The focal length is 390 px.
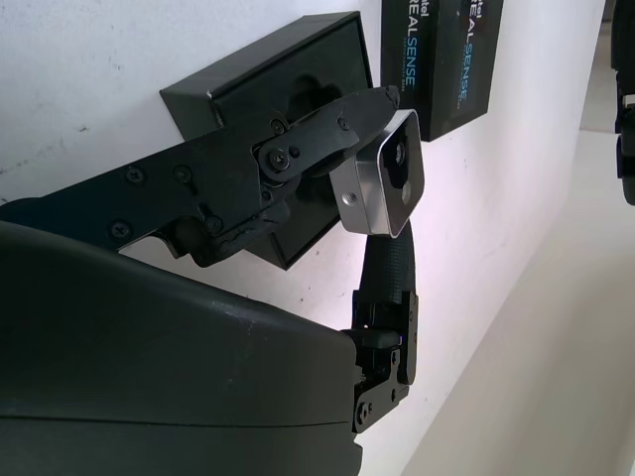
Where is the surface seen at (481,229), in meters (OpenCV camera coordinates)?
(0.198, -0.012, 0.494)

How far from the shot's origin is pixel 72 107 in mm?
133

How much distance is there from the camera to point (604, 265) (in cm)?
93.1

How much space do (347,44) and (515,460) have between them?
2.838ft

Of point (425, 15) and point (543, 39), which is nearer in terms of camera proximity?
point (425, 15)

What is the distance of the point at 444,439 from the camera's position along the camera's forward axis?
0.753m

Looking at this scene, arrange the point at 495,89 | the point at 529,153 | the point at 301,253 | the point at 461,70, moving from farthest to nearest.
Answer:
the point at 529,153 → the point at 495,89 → the point at 461,70 → the point at 301,253

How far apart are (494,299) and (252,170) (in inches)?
25.62

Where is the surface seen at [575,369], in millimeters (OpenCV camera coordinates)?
(535, 278, 825)

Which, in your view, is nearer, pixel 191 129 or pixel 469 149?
pixel 191 129

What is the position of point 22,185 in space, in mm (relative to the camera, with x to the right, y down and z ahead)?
(-101, -18, 129)

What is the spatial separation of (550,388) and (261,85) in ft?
3.027

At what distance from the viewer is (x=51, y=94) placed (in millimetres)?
127

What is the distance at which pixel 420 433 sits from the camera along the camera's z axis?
59.0 centimetres

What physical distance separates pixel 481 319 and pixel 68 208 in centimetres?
65.9

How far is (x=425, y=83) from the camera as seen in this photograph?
0.770 feet

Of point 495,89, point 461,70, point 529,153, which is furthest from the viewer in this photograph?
point 529,153

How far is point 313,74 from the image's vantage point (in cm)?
16.0

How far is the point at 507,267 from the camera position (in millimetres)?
647

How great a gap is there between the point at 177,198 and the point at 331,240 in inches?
7.56

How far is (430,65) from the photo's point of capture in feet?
0.749

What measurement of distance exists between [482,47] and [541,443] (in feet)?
2.626

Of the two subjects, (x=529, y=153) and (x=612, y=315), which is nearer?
(x=529, y=153)
